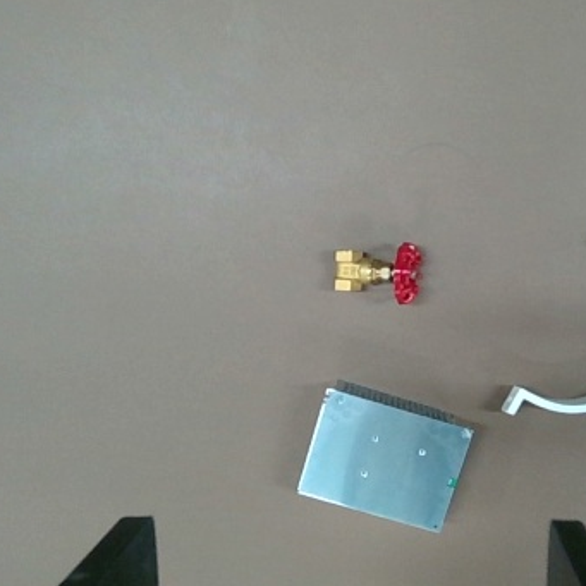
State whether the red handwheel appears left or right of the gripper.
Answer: Right
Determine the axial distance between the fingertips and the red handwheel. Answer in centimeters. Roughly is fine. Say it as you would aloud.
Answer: Thirty-nine centimetres
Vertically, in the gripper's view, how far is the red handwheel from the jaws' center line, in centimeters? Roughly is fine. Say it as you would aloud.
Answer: Up: seven centimetres
